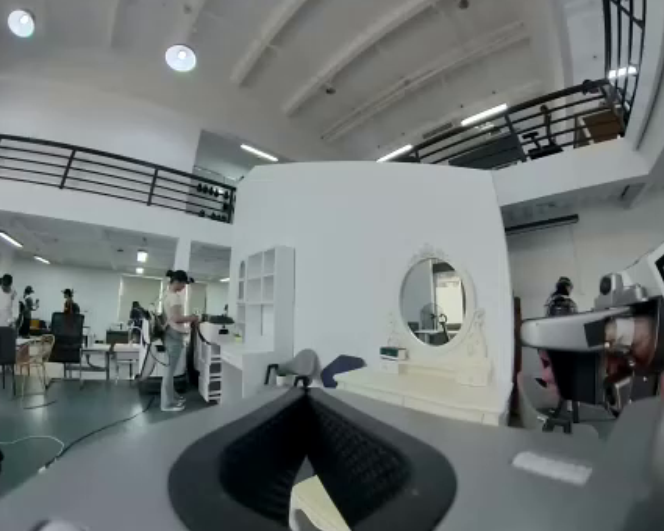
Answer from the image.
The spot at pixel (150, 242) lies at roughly 3.29 metres from the camera.
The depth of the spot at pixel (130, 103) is 2.74 metres.
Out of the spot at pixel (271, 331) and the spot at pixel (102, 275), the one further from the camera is the spot at pixel (102, 275).
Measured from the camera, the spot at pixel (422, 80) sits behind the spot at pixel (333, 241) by 1.91 metres.
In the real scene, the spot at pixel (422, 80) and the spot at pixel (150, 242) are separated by 6.01 metres, point to point.
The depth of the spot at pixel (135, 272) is 4.38 metres.
